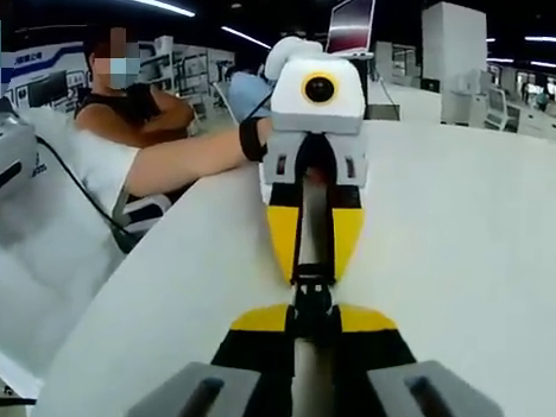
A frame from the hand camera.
Weighing the surface at (149, 119) against the surface at (286, 246) for camera distance, the nearer is the surface at (286, 246).
Of the two, the surface at (289, 314) and the surface at (509, 87), the one nearest the camera is the surface at (289, 314).
Of the surface at (467, 38) and the surface at (402, 176), the one nearer the lens is the surface at (402, 176).
The distance from the camera to the surface at (518, 275) is 12 centimeters.
distance from the surface at (467, 38) to the surface at (289, 314) is roughly 533 centimeters
